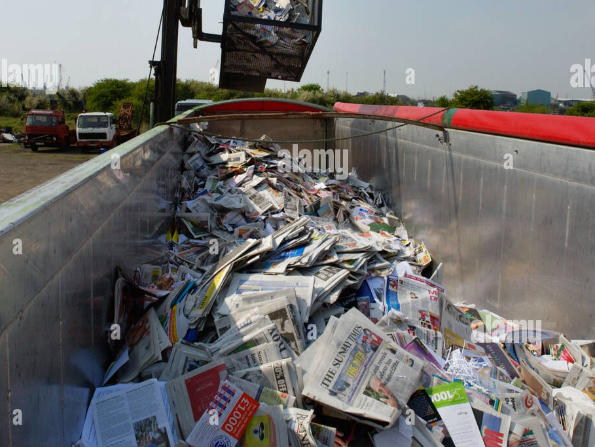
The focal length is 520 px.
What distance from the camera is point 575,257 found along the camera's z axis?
3.19 meters

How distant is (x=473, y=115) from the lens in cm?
450

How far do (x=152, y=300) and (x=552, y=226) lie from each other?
257 centimetres

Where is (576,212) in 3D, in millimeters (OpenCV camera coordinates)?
(1718, -67, 3182)

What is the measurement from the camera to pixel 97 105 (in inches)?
1895

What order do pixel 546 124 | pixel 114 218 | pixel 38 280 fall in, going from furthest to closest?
pixel 546 124
pixel 114 218
pixel 38 280

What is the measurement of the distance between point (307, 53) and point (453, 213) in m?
2.90

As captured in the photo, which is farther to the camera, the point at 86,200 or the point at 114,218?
the point at 114,218

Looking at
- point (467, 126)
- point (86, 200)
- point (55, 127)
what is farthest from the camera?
point (55, 127)

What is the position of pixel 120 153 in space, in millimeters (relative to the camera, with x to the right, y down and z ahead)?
(-1093, -433, 3252)

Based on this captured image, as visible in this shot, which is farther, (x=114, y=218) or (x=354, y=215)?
(x=354, y=215)

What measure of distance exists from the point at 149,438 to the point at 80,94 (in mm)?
56688

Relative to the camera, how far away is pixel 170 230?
5208 mm

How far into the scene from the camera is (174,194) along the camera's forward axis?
612 centimetres

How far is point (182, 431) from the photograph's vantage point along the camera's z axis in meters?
2.17

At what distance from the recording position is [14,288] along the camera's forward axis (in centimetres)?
154

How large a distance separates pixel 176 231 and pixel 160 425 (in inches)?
126

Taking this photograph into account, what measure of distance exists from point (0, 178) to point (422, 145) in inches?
597

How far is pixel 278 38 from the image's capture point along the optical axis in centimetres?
618

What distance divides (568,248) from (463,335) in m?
0.89

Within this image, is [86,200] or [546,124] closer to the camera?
[86,200]

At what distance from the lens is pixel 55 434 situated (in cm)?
186

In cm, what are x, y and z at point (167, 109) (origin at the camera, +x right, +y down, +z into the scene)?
(-207, -184, 839)
